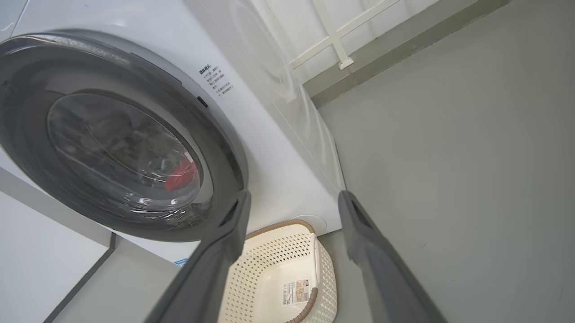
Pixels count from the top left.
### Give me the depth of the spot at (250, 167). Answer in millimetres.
Close to 450 millimetres.

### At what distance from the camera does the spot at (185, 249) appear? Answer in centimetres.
Roughly 66.2 centimetres.

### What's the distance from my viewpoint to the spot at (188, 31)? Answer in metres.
About 0.298 metres from the camera.

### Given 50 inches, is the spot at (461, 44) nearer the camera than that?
yes

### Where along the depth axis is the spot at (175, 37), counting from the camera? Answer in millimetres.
It's 304 millimetres away.

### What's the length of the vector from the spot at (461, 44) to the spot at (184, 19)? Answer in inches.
Close to 38.8 inches.

